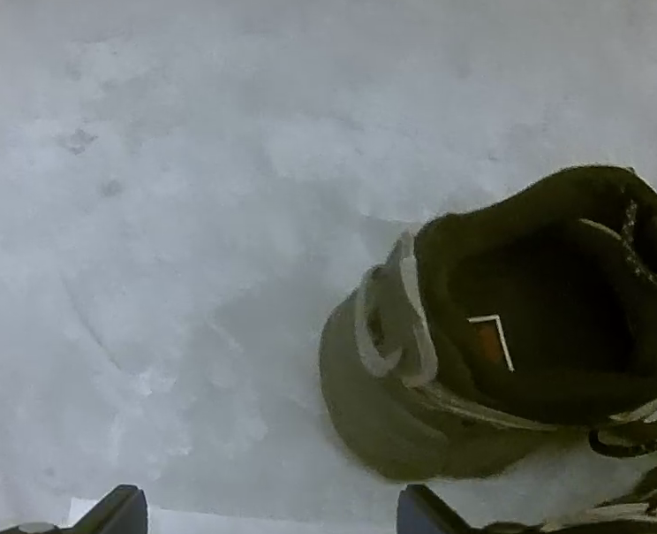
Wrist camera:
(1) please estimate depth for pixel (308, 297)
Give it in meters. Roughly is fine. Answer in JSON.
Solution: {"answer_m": 0.31}
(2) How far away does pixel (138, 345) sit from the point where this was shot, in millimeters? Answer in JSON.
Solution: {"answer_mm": 297}
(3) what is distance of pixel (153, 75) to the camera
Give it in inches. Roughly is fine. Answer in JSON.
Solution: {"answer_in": 15}
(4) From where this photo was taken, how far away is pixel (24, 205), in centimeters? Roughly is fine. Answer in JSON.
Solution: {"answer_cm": 33}
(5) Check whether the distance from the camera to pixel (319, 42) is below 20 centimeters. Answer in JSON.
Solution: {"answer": false}
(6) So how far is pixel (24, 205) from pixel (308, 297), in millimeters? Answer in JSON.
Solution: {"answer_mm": 165}
